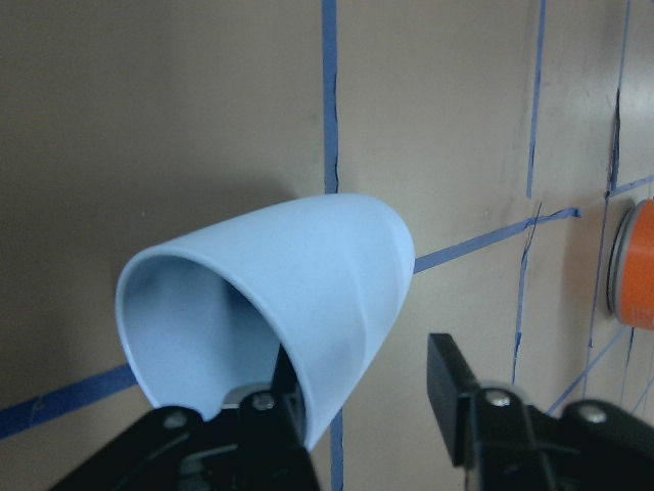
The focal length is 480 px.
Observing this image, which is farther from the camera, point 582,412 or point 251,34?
point 251,34

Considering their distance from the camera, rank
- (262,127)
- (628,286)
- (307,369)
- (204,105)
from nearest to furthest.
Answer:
(307,369)
(204,105)
(262,127)
(628,286)

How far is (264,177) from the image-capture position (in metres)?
0.211

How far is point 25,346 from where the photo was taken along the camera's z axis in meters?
0.154

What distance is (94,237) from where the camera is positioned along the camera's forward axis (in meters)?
0.164

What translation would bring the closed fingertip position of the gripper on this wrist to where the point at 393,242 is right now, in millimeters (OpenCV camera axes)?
(11, -39, 27)

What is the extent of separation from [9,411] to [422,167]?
0.236 meters

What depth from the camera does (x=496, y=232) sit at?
1.252 ft

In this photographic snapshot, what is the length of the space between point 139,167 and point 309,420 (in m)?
0.106

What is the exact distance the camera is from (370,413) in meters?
0.297

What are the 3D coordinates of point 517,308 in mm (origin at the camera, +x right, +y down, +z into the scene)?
(167, 59, 437)

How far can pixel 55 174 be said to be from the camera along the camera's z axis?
152mm

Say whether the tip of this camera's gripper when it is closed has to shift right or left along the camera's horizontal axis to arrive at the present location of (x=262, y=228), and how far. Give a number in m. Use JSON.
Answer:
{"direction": "left", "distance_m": 0.034}

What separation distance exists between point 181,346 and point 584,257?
1.701 ft

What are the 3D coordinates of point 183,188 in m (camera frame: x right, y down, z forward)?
(-0.059, -0.021, 0.185)

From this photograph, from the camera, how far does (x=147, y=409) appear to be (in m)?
0.188

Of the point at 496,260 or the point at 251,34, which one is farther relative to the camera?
the point at 496,260

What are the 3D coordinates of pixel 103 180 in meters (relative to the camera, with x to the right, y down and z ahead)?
(-0.079, -0.022, 0.163)

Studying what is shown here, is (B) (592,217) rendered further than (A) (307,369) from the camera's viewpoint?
Yes

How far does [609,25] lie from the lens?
19.60 inches

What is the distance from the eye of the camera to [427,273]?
31.9 centimetres

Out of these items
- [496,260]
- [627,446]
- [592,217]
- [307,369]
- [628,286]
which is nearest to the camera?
[627,446]

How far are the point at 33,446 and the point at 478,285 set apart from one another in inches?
12.04

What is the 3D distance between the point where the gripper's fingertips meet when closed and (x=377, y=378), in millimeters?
146

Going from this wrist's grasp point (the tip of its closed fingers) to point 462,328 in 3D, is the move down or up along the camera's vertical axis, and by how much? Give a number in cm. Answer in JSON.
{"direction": "down", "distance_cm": 2.7}

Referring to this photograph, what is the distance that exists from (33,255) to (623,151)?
2.161ft

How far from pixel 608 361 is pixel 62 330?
0.768 m
